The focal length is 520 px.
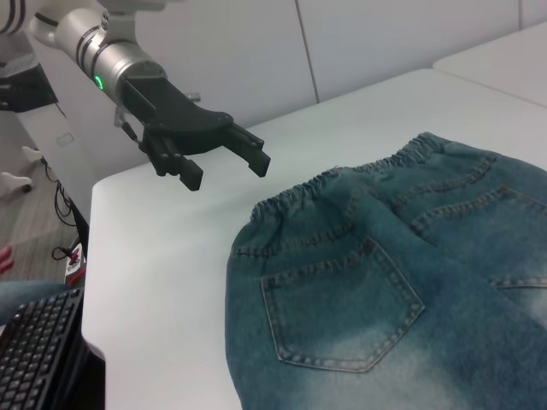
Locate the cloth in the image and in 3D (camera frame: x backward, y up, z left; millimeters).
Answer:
[384, 300], at (-418, -76, -85)

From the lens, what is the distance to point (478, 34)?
906mm

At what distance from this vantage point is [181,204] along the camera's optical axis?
673 mm

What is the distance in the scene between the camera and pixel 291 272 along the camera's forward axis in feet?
1.573

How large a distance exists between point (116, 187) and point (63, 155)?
1.172m

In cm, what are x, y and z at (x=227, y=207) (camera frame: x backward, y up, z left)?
(-63.4, -0.1, 6.2)

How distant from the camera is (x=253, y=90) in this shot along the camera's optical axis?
852 millimetres

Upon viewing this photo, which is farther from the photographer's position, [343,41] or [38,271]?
[38,271]

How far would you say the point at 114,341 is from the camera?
465mm

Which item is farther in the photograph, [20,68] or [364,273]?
[20,68]

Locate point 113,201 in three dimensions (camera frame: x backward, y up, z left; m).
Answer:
(-0.743, 0.007, 0.236)

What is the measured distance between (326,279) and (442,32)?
60.8 cm

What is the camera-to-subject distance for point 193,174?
1.409ft

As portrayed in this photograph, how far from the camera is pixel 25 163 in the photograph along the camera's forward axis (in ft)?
11.498

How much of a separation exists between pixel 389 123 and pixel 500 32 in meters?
0.351

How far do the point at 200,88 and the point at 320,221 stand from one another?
1.304 feet

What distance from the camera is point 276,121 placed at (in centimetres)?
85.9

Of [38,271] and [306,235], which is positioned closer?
[306,235]

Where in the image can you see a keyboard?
[34, 350]
